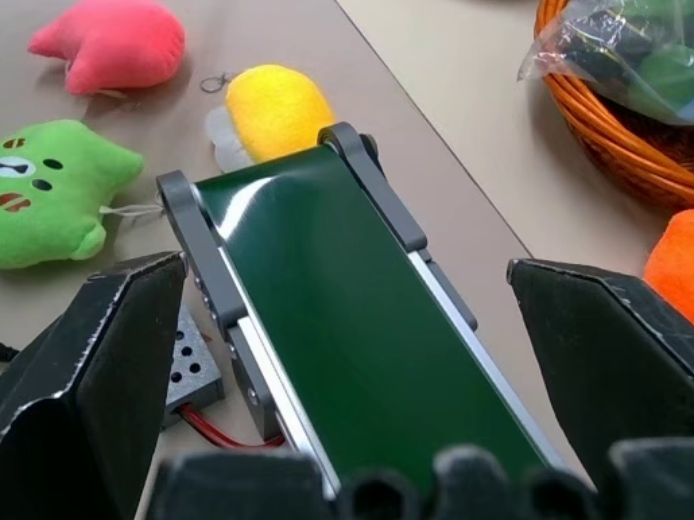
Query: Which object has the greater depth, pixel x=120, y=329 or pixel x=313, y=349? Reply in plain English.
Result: For pixel x=120, y=329 versus pixel x=313, y=349, the deeper object is pixel x=313, y=349.
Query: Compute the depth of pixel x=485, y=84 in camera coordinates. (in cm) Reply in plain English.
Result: The distance from the camera to pixel x=485, y=84 comes out to 43.3 centimeters.
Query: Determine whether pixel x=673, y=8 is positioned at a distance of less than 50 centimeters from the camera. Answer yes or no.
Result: Yes
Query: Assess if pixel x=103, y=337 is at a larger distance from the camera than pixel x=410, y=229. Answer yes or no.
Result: No
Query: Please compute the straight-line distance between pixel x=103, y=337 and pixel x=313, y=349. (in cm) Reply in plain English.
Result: The distance from pixel x=103, y=337 to pixel x=313, y=349 is 15.8 centimeters.
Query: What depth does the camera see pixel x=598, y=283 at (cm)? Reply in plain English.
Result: From the viewpoint of this photo, pixel x=598, y=283 is 7.8 centimeters away.
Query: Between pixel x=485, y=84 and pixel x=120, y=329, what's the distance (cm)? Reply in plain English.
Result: Pixel x=485, y=84 and pixel x=120, y=329 are 42.1 centimeters apart.
